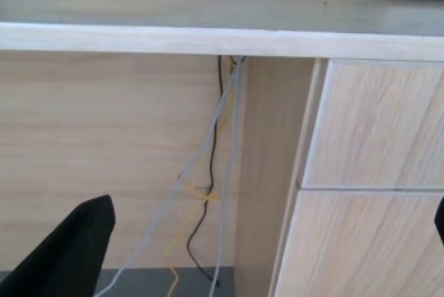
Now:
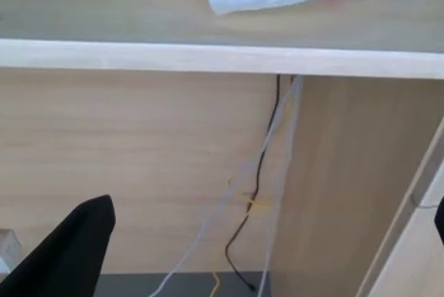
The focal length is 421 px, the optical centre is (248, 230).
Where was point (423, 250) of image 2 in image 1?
[318, 234]
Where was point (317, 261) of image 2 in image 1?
[254, 252]
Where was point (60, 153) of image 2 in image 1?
[11, 147]
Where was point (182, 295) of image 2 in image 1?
[145, 289]
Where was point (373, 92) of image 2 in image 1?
[277, 78]
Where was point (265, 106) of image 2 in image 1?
[211, 99]
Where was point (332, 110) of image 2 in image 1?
[258, 99]
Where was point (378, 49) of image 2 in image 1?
[214, 26]
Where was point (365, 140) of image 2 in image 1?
[274, 127]
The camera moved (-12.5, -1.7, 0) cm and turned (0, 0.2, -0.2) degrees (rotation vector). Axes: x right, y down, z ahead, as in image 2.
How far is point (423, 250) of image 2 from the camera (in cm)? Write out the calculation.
In image 1: (318, 234)
Lens distortion: small
With the camera's turn undone = (318, 234) rotated by (0, -0.2, 0.2) degrees = (316, 234)
Disparity in x = 316 - 423 = -107 px
Pixels from centre = 316 - 248 = 68 px
Depth = (focal length · move right - pixels from centre · move ahead) / disparity = (421 · (-12.5) - 68 · 0) / (-107) = (-5262.5 - 0) / (-107) = -5262.5 / (-107) = 49.2 cm
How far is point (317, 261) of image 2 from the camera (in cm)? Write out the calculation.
In image 1: (254, 252)
Lens distortion: small
With the camera's turn undone = (254, 252) rotated by (0, -0.2, 0.2) degrees = (252, 252)
Disparity in x = 252 - 317 = -65 px
Pixels from centre = 252 - 248 = 4 px
Depth = (focal length · move right - pixels from centre · move ahead) / disparity = (421 · (-12.5) - 4 · 0) / (-65) = (-5262.5 - 0) / (-65) = -5262.5 / (-65) = 81.0 cm
